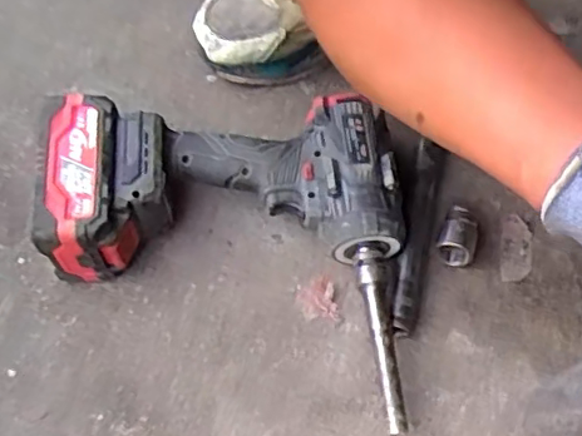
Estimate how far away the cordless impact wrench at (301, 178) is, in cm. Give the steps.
Edge pixels: (31, 235), (407, 235)
Real span parallel to the image plane ≈ 26.2 cm
Span in pixels = 407 - 31 = 376 px
Focal length ≈ 700 px
Distance from the camera = focal length * real span / span in pixels = 700 * 26.2 / 376 = 48.8 cm
